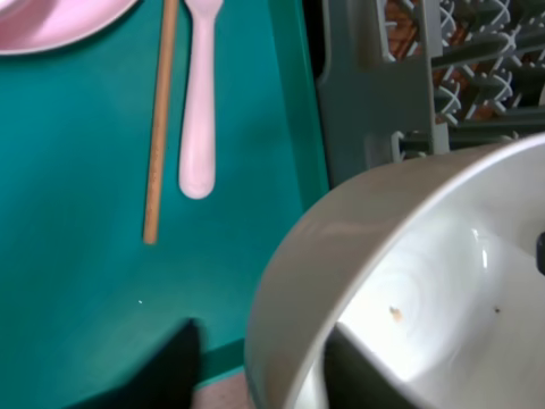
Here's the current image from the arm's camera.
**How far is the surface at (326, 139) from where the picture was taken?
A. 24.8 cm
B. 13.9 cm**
A

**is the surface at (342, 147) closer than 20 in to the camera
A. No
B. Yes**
B

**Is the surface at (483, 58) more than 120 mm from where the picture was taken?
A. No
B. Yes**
B

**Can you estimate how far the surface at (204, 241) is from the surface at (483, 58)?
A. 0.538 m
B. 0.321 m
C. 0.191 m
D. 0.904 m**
C

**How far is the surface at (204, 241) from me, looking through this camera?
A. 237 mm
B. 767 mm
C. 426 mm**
A

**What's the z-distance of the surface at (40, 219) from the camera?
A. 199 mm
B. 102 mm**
A

